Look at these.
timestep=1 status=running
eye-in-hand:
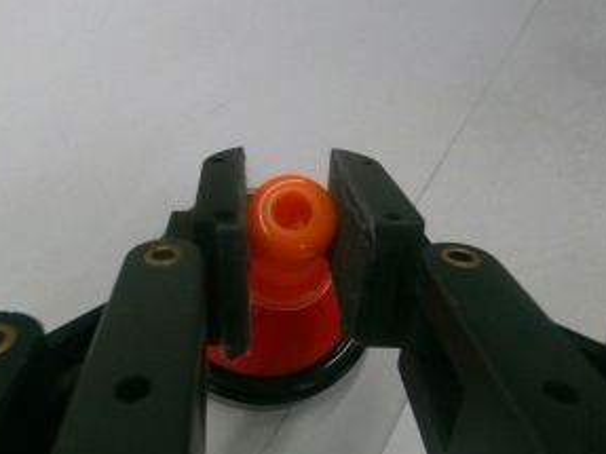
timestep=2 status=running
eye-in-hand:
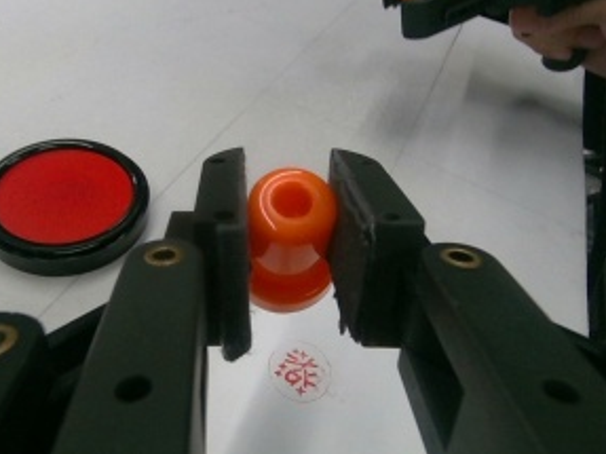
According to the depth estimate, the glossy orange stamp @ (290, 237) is 93mm from the camera.
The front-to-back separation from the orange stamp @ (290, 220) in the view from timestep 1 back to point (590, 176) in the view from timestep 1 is 93mm.
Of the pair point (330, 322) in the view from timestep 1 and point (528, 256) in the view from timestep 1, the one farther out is point (528, 256) in the view from timestep 1.
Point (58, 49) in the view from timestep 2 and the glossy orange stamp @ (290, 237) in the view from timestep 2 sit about 253mm from each other.
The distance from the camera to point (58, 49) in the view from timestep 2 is 266mm.
